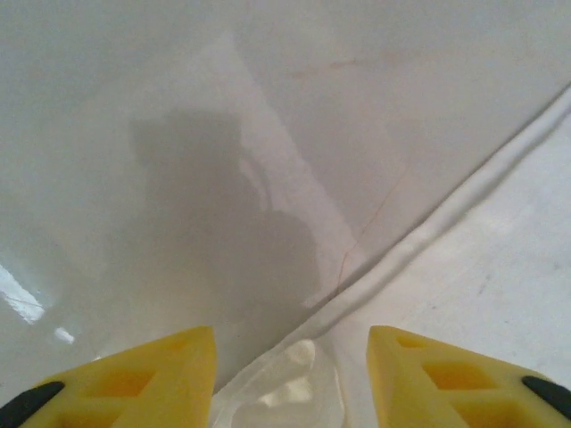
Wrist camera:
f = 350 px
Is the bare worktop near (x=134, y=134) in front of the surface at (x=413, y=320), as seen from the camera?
Yep

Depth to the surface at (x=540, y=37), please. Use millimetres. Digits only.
124

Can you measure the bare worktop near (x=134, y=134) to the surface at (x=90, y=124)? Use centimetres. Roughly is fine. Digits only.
1

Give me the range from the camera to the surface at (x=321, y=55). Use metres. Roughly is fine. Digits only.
0.11

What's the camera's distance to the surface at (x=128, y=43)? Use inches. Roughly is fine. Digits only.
4

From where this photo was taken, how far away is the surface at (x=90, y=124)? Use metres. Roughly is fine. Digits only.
0.09

